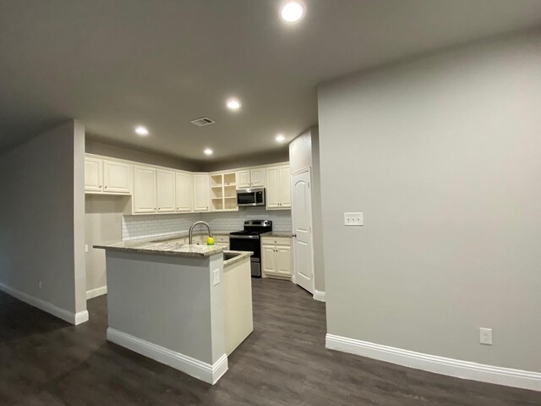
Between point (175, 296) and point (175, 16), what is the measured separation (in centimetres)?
217

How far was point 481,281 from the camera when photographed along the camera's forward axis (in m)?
1.87

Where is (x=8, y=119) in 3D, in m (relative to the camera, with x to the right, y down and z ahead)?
(-3.38, -1.07, 3.03)

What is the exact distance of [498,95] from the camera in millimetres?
1826

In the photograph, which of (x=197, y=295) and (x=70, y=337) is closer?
(x=197, y=295)

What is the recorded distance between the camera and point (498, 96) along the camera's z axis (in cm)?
183

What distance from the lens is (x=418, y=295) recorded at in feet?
6.68

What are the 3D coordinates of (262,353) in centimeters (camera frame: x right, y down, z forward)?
(-8, 148, 230)

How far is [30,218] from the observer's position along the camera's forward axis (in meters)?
3.79

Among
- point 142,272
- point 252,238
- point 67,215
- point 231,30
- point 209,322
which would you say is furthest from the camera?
point 252,238

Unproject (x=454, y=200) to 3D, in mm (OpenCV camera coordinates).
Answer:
(1513, -24, 1935)

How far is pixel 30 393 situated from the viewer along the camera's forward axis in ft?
6.23

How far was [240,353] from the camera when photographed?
2.33 m

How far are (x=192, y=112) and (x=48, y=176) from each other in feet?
7.96

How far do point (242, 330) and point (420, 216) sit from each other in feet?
6.89

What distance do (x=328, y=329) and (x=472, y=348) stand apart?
1.15 meters

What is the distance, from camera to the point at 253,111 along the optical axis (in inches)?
120

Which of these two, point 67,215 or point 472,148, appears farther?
point 67,215

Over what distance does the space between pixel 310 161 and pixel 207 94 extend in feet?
6.09

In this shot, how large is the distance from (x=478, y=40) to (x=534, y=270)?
181 cm

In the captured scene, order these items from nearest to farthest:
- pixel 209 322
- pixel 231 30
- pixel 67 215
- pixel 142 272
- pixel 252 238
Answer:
pixel 231 30
pixel 209 322
pixel 142 272
pixel 67 215
pixel 252 238

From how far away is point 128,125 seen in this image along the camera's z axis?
11.2 feet

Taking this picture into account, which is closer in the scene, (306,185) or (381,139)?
(381,139)
